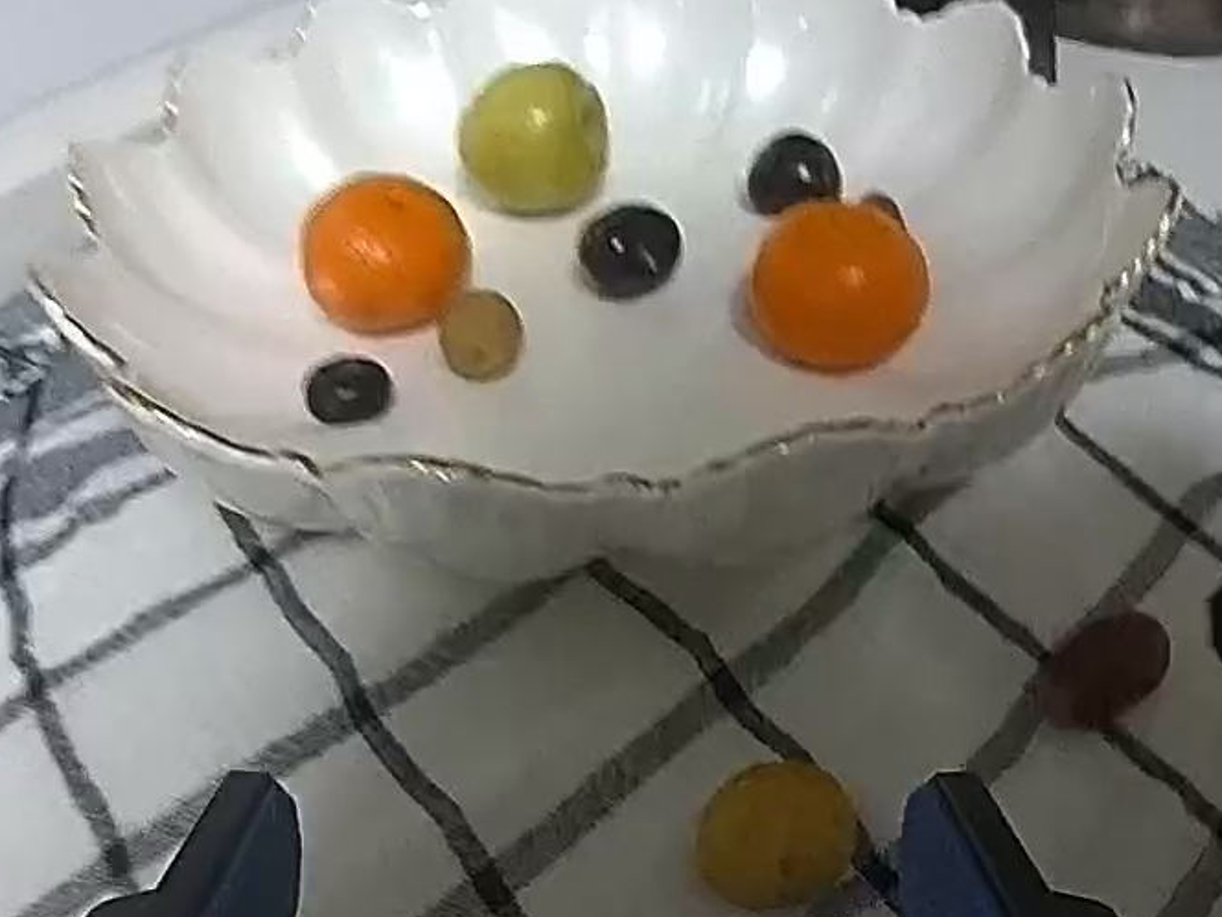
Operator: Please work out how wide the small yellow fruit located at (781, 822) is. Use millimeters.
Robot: 28
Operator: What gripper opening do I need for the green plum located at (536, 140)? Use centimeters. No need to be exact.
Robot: 5
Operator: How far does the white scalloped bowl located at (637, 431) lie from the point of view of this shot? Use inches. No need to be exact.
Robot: 11
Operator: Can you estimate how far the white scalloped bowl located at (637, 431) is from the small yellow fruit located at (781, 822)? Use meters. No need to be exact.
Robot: 0.12
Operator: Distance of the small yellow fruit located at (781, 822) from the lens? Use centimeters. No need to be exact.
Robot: 18
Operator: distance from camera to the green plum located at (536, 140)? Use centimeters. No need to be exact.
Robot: 33
